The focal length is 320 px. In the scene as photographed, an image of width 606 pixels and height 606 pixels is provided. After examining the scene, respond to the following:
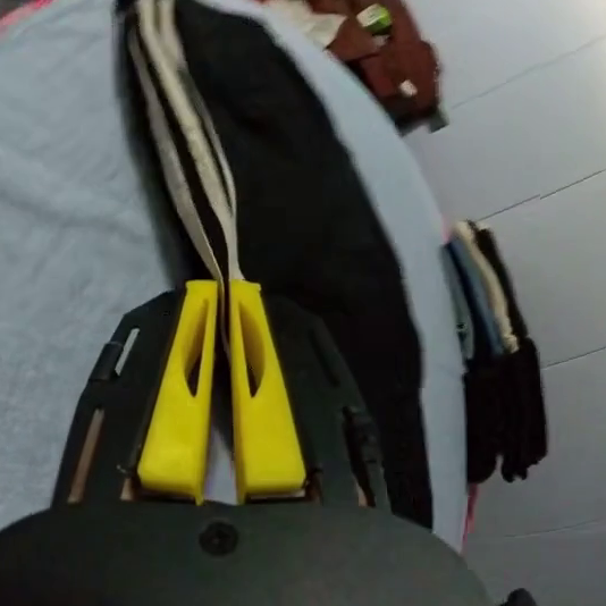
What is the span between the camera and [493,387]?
68.1cm

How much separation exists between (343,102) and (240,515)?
2.171 ft

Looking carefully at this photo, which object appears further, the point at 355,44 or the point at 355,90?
the point at 355,44

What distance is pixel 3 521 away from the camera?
2.99 inches

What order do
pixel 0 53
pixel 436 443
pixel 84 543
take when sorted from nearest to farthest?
pixel 84 543, pixel 0 53, pixel 436 443

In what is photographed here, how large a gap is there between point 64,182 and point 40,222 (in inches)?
1.15

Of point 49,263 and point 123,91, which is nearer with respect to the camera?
point 49,263

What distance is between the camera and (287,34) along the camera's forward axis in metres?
0.472

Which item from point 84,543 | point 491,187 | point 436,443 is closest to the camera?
point 84,543

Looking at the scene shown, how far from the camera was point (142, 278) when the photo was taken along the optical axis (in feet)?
0.526

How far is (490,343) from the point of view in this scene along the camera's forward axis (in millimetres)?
709

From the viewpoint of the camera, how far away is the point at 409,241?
59.6 cm

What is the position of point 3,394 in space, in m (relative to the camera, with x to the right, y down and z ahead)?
(-0.123, 0.042, 0.092)

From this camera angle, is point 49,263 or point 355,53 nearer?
point 49,263

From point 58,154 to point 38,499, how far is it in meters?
0.180

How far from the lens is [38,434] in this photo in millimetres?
100

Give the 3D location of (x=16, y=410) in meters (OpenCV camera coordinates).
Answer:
(-0.119, 0.049, 0.095)

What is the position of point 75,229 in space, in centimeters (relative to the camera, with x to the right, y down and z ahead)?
(-11.5, -3.8, 13.3)

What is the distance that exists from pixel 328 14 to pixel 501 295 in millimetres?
1741

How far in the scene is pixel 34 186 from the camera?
117 millimetres

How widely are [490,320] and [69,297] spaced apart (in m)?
0.814

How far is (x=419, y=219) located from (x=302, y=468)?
0.746 meters

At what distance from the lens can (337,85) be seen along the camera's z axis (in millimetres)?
572
